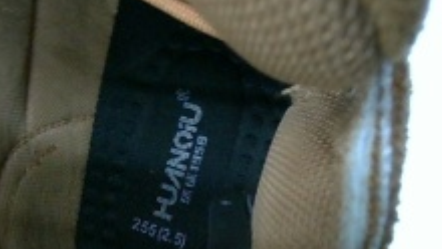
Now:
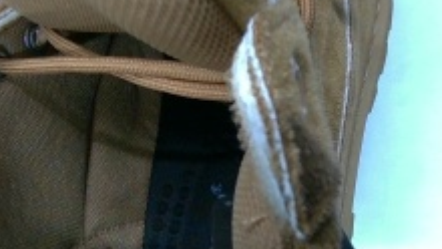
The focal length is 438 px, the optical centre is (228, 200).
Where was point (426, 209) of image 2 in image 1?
[438, 160]
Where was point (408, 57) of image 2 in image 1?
out of view
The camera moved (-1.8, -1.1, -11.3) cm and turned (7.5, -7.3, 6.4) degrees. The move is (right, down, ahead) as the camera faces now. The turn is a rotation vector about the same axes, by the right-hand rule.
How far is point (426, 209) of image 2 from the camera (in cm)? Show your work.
Same point in image 1: (438, 160)
Lens distortion: small
With the camera's turn undone = (438, 160) rotated by (-7.5, 7.3, -6.4) degrees = (507, 189)
Parallax in x = 507 - 426 = 81 px
Pixels from centre = 507 - 228 = 279 px
Depth = (focal length · move right - pixels from centre · move ahead) / parallax = (438 · (-1.8) - 279 · (-11.3)) / 81 = (-788.4 - (-3152.7)) / 81 = 2364.3 / 81 = 29.2 cm
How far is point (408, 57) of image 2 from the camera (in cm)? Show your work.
Same point in image 1: out of view, so can't triangulate
Estimated depth ≈ 27.9 cm
